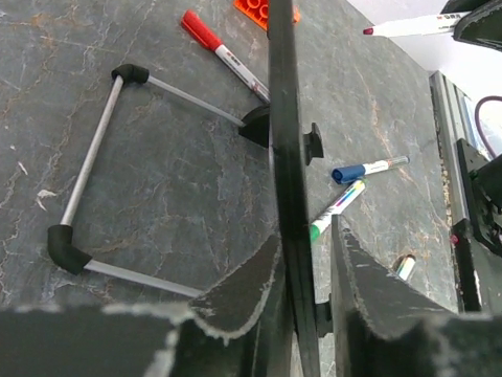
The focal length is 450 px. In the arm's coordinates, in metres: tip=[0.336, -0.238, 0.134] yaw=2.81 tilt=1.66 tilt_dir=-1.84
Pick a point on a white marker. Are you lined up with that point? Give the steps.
White marker: at (437, 23)
Where the gripper would land if it went straight down: (163, 356)
Offset right in the picture ≈ 0.052 m
Offset up in the picture ≈ 0.134 m
Picture right, in the arm's axes = (cos(yaw), sin(yaw)) = (cos(2.81), sin(2.81)) = (-0.946, 0.326)
Picture up, in the arm's axes = (-sin(yaw), cos(yaw)) = (-0.326, -0.946)
Move = offset right · picture right + offset up · picture up = 0.052 · (-0.946, 0.326) + 0.134 · (-0.326, -0.946) = (-0.093, -0.110) m
Goal = tip + move = (0.336, -0.238) + (-0.093, -0.110) = (0.243, -0.348) m
Length of the move = √((-0.093)² + (-0.110)²) = 0.144 m
Lined up (within 0.02 m)? 0.144 ≥ 0.02, so no
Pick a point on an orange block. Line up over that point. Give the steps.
Orange block: at (252, 1)
Where the gripper would land if it went straight down: (163, 356)
Offset right in the picture ≈ -0.001 m
Offset up in the picture ≈ 0.366 m
Picture right, in the arm's axes = (cos(yaw), sin(yaw)) = (cos(2.81), sin(2.81)) = (-0.946, 0.326)
Picture up, in the arm's axes = (-sin(yaw), cos(yaw)) = (-0.326, -0.946)
Move = offset right · picture right + offset up · picture up = -0.001 · (-0.946, 0.326) + 0.366 · (-0.326, -0.946) = (-0.118, -0.347) m
Goal = tip + move = (0.336, -0.238) + (-0.118, -0.347) = (0.218, -0.585) m
Length of the move = √((-0.118)² + (-0.347)²) = 0.367 m
Lined up before the move (within 0.02 m)? 0.367 ≥ 0.02, so no
